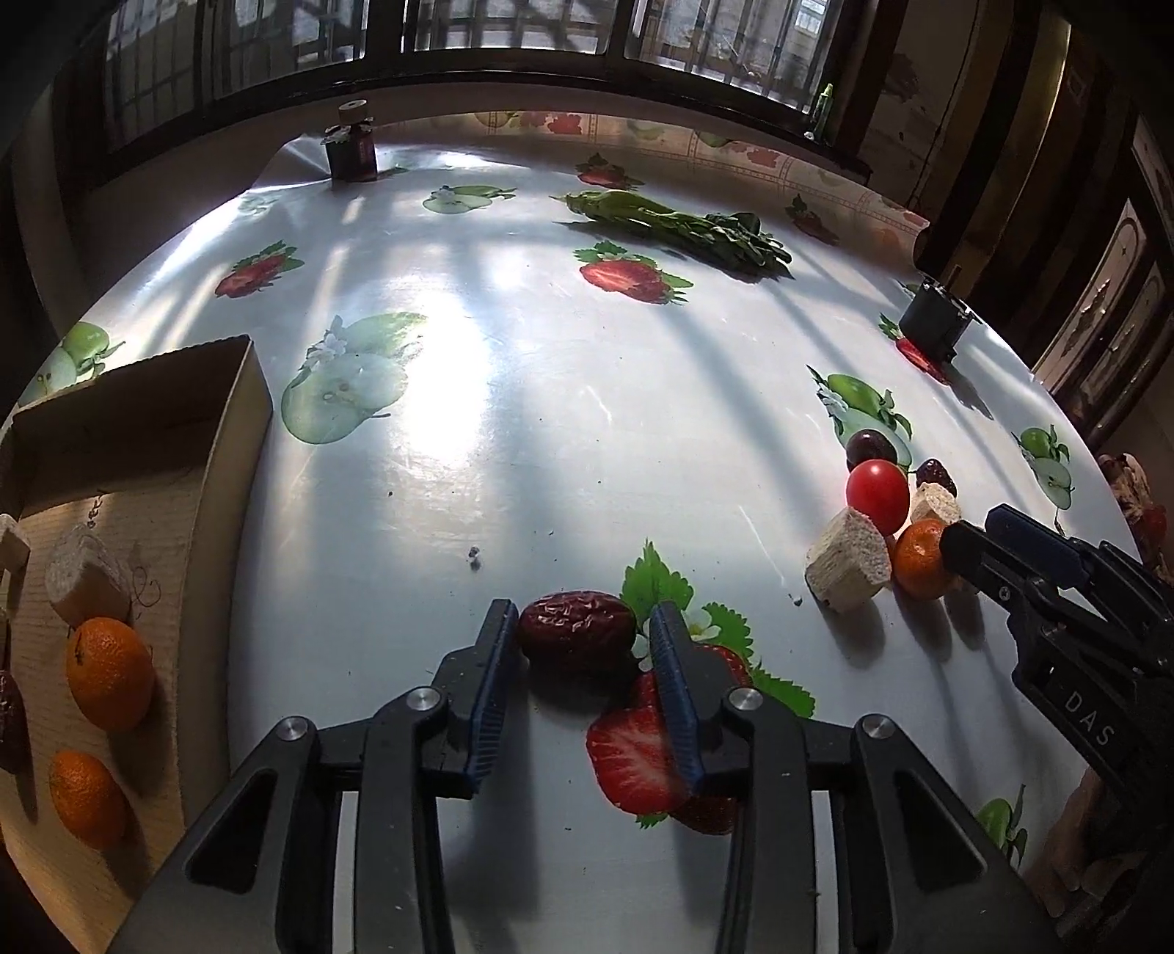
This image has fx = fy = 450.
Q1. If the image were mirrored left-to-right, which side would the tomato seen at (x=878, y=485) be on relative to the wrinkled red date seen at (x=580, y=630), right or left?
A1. left

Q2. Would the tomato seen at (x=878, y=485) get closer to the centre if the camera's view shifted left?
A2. no

